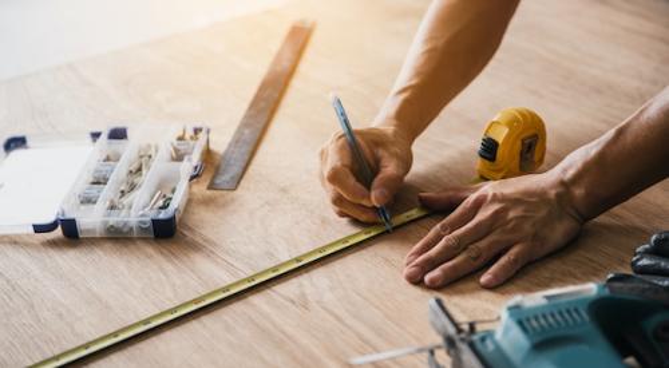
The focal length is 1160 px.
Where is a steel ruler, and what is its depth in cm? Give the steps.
Location: (261, 110)
Endpoints: (220, 189), (305, 22)
Size in the image = sqrt((305 - 220)^2 + (189 - 22)^2) = 187 px
True size ≈ 21.0 cm
Depth = focal length * true size / size in the image = 1160 * 21.0 / 187 = 130.3 cm
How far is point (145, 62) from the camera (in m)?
1.42
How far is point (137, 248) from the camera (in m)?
1.08
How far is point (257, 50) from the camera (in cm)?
146.1
